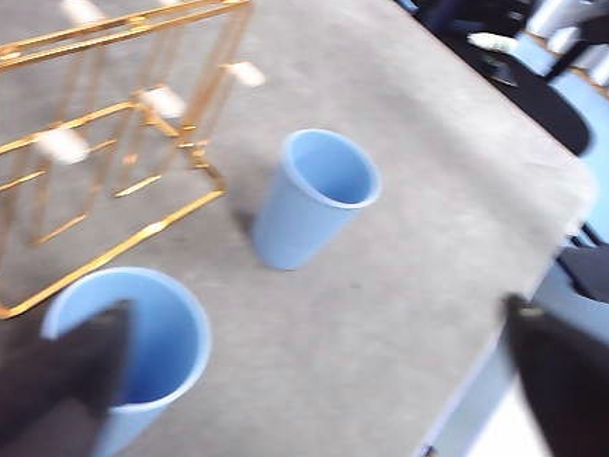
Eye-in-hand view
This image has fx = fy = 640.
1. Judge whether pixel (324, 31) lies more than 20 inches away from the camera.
Yes
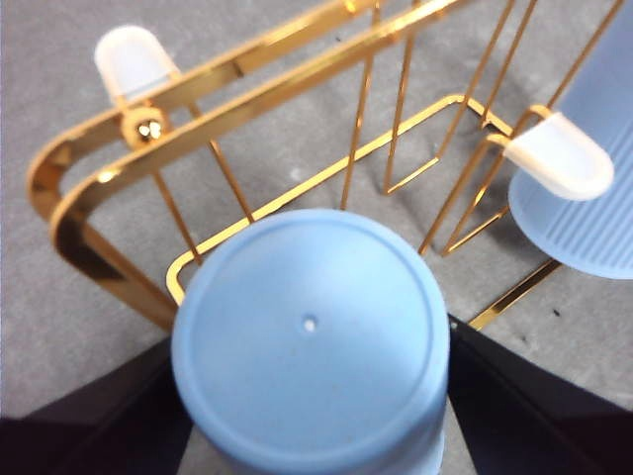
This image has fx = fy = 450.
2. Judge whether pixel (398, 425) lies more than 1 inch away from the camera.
Yes
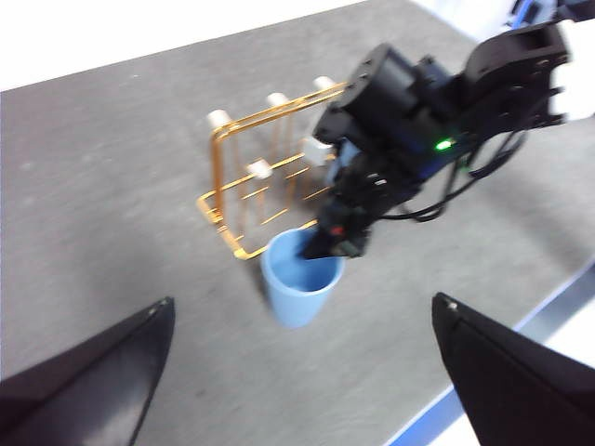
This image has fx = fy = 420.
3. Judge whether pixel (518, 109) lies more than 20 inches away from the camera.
No
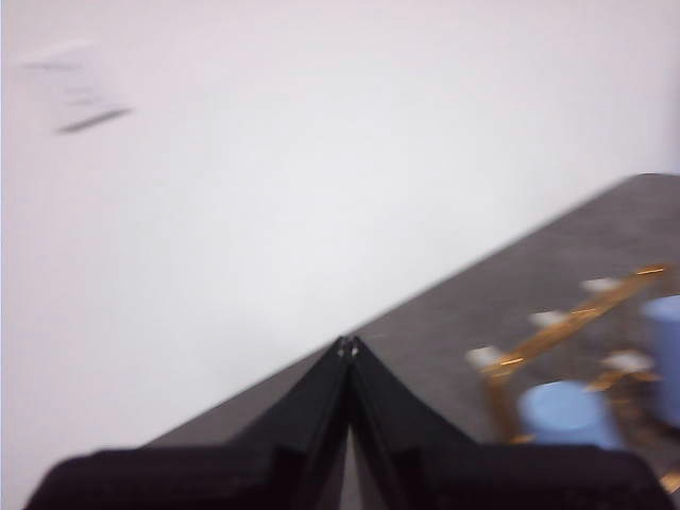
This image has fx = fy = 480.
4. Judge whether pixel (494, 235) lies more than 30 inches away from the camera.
Yes
